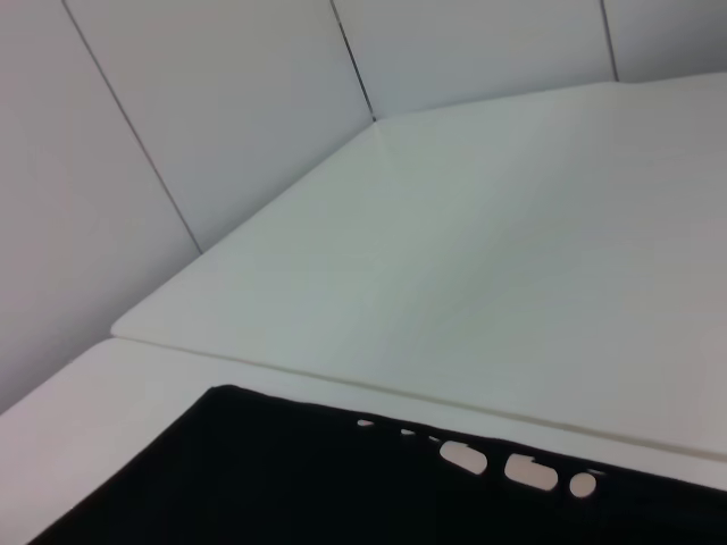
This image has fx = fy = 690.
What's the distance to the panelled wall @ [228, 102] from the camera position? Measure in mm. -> 949 mm
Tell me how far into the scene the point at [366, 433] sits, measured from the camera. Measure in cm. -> 46.7 cm
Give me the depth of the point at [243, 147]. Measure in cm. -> 97.6 cm
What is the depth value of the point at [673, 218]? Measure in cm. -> 57.8 cm
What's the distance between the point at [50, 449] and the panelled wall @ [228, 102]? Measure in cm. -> 51.6 cm
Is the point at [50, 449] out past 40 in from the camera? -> No
